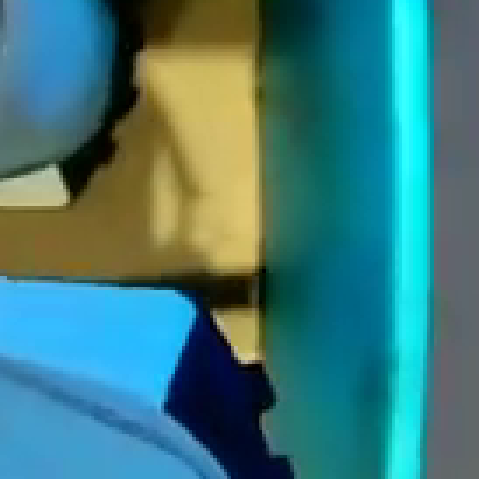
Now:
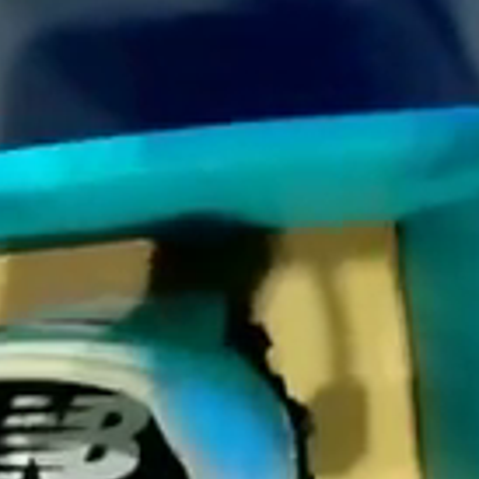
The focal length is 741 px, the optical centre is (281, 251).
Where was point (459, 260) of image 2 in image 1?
out of view
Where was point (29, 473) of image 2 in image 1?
out of view
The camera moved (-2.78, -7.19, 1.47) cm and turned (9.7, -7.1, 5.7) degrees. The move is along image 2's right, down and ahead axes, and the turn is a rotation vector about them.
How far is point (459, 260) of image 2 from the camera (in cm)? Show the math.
In image 1: out of view, so can't triangulate
Depth ≈ 21.8 cm
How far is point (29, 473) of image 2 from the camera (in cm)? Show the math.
In image 1: out of view, so can't triangulate
Depth ≈ 22.1 cm
